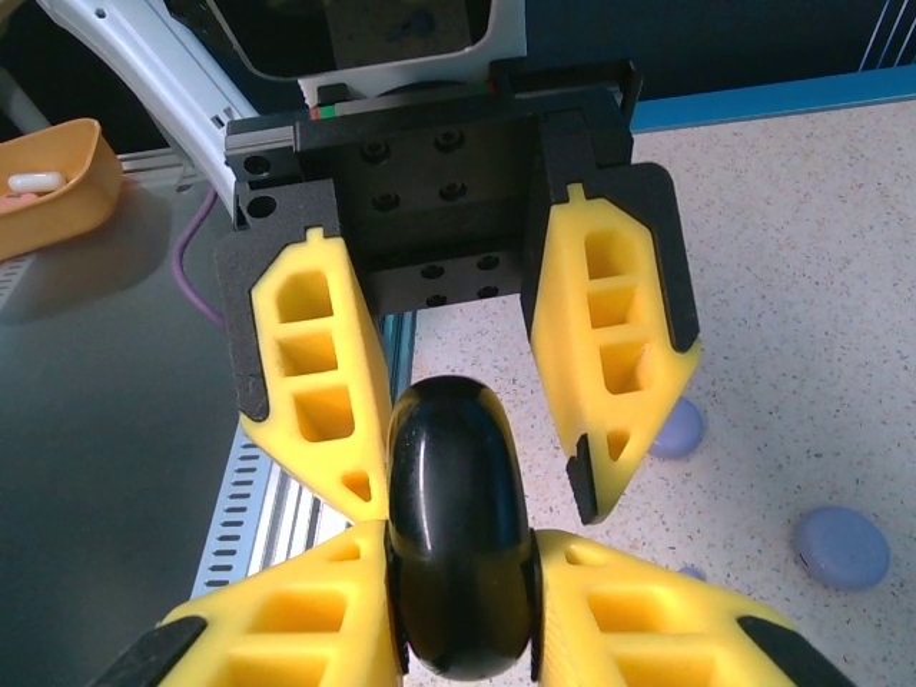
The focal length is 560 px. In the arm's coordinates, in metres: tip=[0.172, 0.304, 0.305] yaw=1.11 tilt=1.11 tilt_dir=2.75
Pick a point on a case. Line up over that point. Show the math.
Case: at (455, 487)
Spot straight below the gripper: (468, 557)
Gap right in the picture ≈ 0.002 m
Gap up in the picture ≈ 0.002 m
Picture right, in the arm's axes = (cos(yaw), sin(yaw)) = (cos(1.11), sin(1.11)) = (0.445, 0.896)
Picture up, in the arm's axes = (-sin(yaw), cos(yaw)) = (-0.896, 0.445)
Move = gap right × picture right + gap up × picture up = 0.002 × (0.445, 0.896) + 0.002 × (-0.896, 0.445) = (-0.001, 0.003) m
New position = tip + move = (0.172, 0.304) + (-0.001, 0.003) = (0.171, 0.307) m
Length of the move = √((-0.001)² + 0.003²) = 0.003 m
Lined up to begin with (within 0.02 m)? 0.003 < 0.02, so yes
